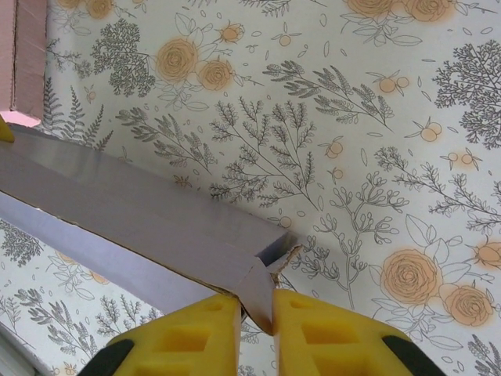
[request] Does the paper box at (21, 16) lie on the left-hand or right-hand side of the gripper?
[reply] Left.
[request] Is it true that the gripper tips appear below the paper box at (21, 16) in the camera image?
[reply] Yes.
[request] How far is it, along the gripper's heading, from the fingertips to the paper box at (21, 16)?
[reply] 254 millimeters.
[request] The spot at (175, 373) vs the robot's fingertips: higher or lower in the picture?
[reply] Lower.
